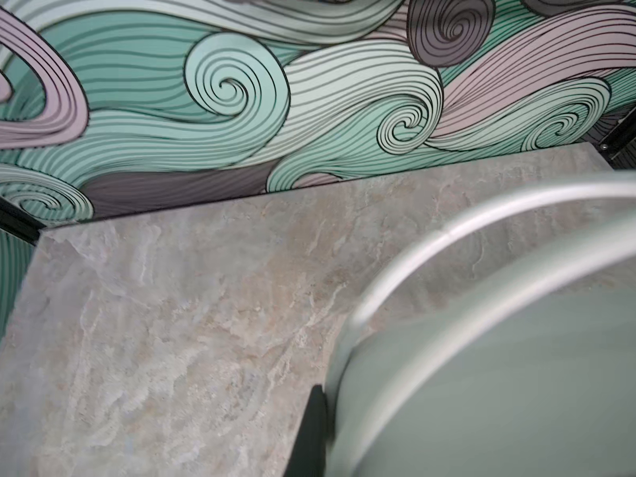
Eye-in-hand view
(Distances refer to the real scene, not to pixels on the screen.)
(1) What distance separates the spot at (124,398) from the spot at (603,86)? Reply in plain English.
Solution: My estimate is 92.1 cm.
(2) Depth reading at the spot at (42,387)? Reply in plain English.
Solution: Roughly 39.3 cm from the viewpoint.
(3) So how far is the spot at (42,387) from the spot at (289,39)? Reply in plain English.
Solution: roughly 56.9 cm
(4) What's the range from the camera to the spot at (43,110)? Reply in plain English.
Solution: About 38.4 cm.
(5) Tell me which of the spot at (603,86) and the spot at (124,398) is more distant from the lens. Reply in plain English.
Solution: That would be the spot at (603,86).
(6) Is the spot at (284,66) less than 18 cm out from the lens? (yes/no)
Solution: no
